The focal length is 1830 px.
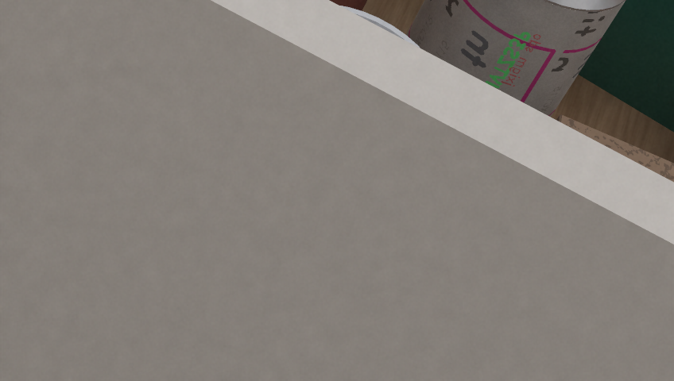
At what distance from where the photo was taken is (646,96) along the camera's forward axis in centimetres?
88.6

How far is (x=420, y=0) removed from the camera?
0.888 m

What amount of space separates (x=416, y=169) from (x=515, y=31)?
1.147ft

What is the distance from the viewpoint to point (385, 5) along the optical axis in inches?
34.44

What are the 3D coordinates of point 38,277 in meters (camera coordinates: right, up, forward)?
(-0.077, -0.022, 0.473)

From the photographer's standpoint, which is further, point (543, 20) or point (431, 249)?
point (543, 20)

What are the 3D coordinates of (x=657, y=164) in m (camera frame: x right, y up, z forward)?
(0.138, 0.011, 0.789)

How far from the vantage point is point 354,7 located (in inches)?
31.71

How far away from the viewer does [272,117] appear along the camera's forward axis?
0.415m

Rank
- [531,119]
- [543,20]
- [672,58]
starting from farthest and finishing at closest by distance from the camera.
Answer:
[672,58] → [543,20] → [531,119]

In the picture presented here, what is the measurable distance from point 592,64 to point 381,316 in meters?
0.468

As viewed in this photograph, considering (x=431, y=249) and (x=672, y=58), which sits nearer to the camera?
(x=431, y=249)

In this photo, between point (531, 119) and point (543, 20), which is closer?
point (531, 119)

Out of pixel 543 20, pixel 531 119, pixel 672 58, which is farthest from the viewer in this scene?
pixel 672 58

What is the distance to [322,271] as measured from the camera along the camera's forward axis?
1.444 ft

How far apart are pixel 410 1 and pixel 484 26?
0.132 m

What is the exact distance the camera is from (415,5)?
88.3 centimetres

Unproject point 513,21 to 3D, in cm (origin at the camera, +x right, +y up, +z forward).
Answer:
(7.2, 6.9, 74.9)

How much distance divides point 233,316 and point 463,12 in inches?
12.99

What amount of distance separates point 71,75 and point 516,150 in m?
0.105

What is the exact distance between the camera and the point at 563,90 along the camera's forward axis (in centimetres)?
78.9

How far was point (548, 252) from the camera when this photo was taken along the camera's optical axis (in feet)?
1.362

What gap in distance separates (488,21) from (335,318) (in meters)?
0.328
